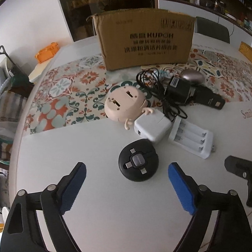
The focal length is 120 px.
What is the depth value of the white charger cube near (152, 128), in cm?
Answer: approx. 16.2 cm
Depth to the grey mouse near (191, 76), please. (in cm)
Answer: approx. 21.7 cm
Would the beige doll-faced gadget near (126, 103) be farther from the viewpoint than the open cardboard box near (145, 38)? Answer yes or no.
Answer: no
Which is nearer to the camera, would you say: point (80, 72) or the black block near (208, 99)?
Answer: the black block near (208, 99)
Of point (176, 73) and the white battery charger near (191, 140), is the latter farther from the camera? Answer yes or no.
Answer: no
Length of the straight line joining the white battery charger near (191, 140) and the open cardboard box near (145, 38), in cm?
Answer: approx. 22.8 cm
